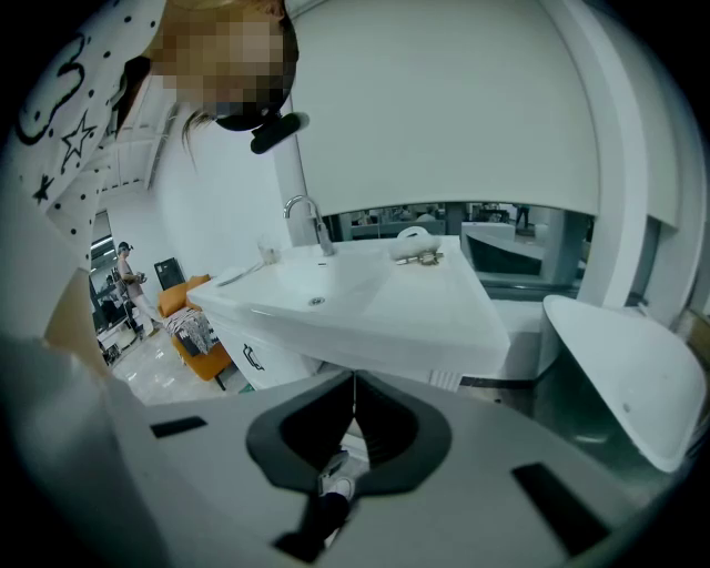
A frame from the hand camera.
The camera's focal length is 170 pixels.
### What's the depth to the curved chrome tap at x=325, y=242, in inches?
24.6 in.

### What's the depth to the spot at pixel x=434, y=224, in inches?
46.3 in.

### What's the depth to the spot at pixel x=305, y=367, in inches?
15.9 in.

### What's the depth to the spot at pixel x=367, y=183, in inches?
28.5 in.

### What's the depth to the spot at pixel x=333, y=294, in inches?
23.6 in.

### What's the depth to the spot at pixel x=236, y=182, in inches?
30.9 in.

